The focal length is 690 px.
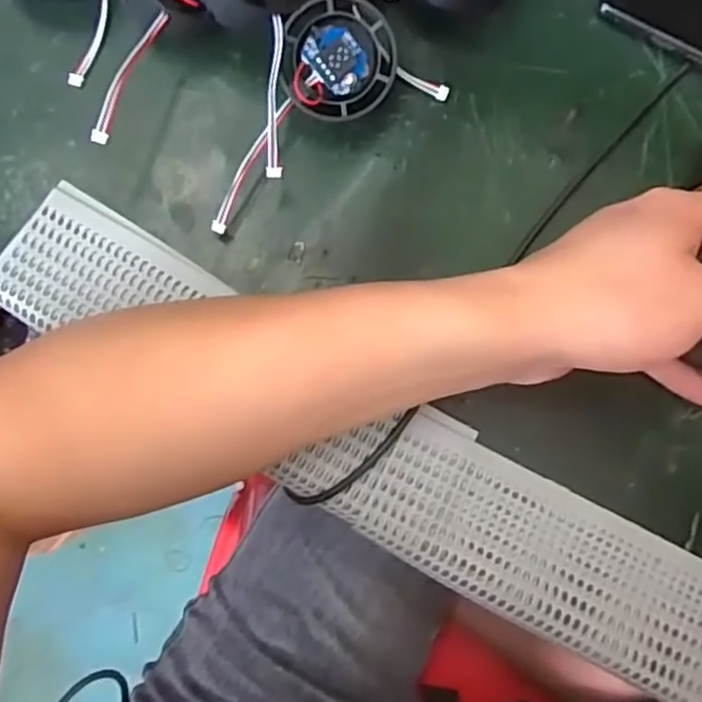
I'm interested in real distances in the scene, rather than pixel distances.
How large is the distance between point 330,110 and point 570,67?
0.13m

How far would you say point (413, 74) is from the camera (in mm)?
328

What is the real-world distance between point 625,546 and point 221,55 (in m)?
0.29

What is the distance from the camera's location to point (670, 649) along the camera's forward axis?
0.31 m

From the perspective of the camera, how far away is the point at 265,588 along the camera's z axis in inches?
17.57

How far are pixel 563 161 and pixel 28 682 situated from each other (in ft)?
3.51

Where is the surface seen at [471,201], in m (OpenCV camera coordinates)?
(0.057, -0.071, 0.324)

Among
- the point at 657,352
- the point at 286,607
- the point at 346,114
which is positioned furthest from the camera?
the point at 286,607

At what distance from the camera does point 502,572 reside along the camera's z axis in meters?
0.31

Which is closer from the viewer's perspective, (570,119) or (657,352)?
(657,352)

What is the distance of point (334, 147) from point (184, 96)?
0.254 ft

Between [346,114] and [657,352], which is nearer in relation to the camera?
[657,352]

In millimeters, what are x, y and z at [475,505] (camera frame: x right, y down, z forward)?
(55, 68, 312)

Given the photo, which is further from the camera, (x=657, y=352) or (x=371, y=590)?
(x=371, y=590)

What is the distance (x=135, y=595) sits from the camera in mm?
1048

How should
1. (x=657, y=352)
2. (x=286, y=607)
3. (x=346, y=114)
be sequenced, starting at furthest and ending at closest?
(x=286, y=607) → (x=346, y=114) → (x=657, y=352)

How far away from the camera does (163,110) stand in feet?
1.05

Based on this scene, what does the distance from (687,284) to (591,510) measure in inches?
4.66

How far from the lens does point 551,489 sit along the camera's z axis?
31.7cm

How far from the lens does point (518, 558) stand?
0.31 m

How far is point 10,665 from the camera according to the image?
102.8 centimetres

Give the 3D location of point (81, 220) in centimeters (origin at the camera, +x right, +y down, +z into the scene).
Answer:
(-12.7, -6.2, 31.5)

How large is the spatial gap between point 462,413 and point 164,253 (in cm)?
15.5
